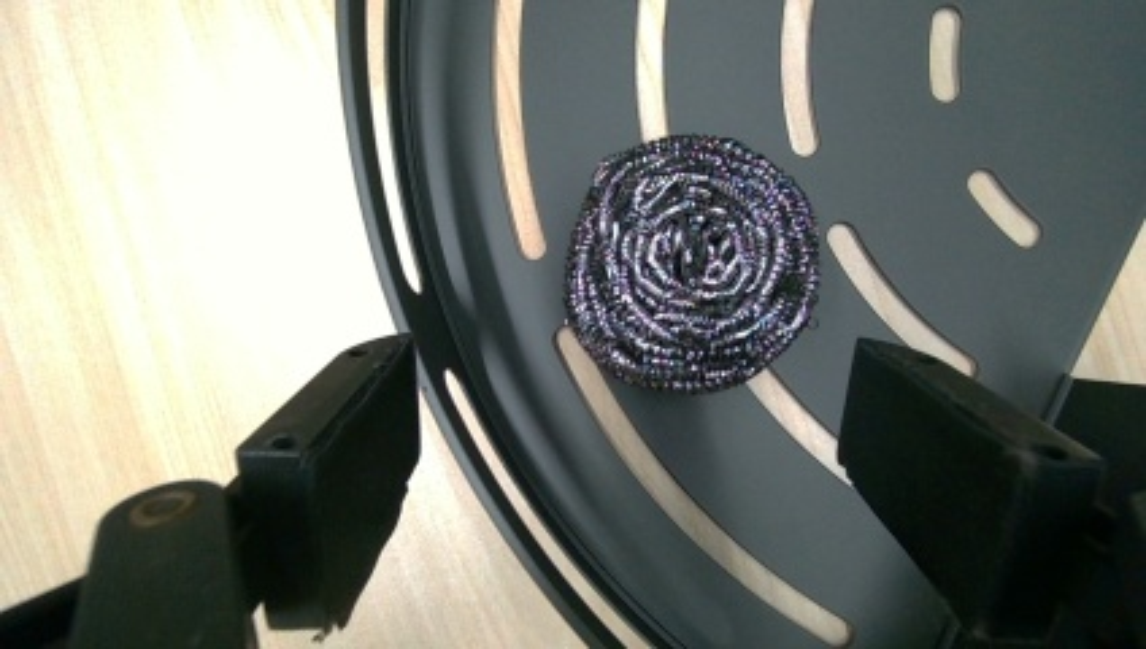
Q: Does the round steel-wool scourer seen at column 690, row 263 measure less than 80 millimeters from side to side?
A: yep
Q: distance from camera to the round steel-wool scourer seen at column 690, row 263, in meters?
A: 0.127
